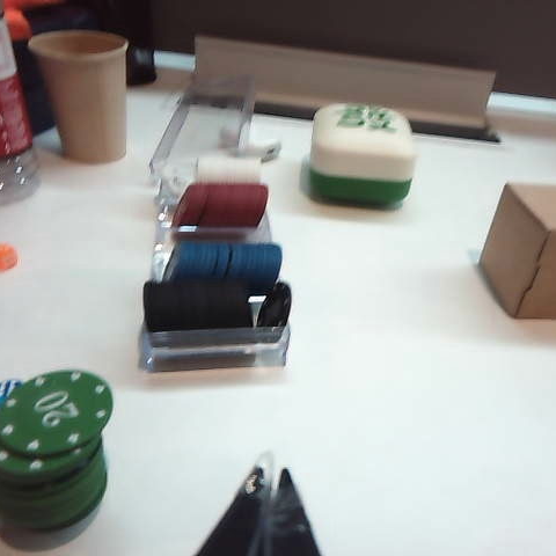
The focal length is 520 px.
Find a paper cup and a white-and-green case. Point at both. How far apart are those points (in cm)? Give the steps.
Paper cup: pixel (80, 94), depth ≈ 41.7 cm
White-and-green case: pixel (363, 154), depth ≈ 41.2 cm
Gap across the image ≈ 22.8 cm
Depth gap = 41.7 − 41.2 = 0.5 cm
Straight-line distance = √(gap across the image² + depth gap²) = √(22.8² + 0.5²) = 22.8 cm
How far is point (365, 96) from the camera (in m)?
0.662
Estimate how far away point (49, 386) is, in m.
0.202
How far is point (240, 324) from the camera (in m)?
0.269
